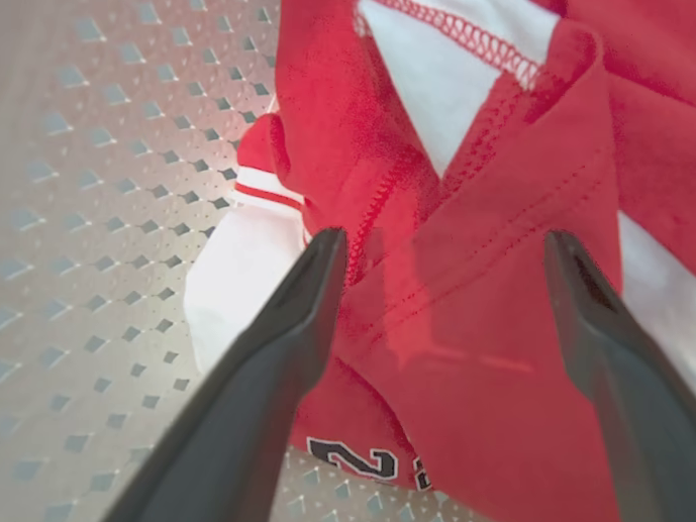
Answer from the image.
**Question:** camera to the spot at [458, 430] distance pls
In centimeters, please. Number only.
**Answer:** 13.9

**Question:** camera to the spot at [329, 34] distance pls
In centimeters, please. Number only.
**Answer:** 14.3

**Question:** How far is the spot at [326, 96] away from the spot at [145, 163], in centimeters? Number only.
**Answer:** 5.5

